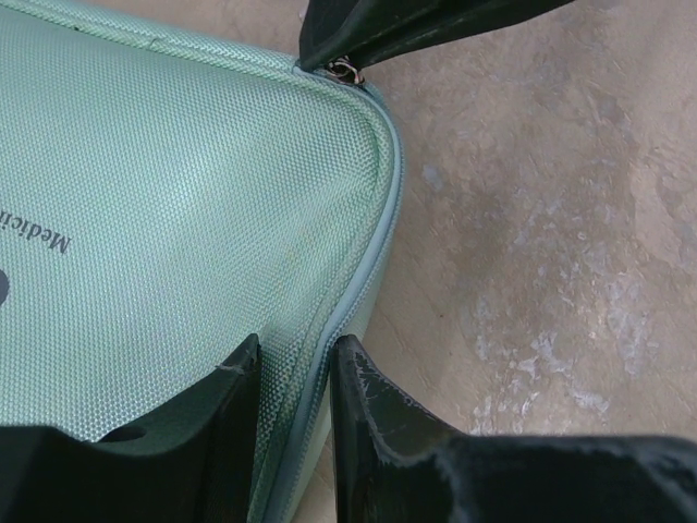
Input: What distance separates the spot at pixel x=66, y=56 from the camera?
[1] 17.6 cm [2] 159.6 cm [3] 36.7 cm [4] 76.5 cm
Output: [1] 17.6 cm
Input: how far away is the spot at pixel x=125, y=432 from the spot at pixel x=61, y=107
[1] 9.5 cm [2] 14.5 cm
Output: [2] 14.5 cm
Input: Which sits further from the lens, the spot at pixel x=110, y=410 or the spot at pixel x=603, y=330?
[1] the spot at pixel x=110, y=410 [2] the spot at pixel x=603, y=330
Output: [2] the spot at pixel x=603, y=330
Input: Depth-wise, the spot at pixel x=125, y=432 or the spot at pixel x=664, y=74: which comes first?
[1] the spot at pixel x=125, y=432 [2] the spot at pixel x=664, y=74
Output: [1] the spot at pixel x=125, y=432
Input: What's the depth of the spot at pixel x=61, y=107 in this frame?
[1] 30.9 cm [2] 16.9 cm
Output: [2] 16.9 cm
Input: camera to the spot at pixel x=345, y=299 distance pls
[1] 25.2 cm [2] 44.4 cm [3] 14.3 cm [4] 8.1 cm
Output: [3] 14.3 cm
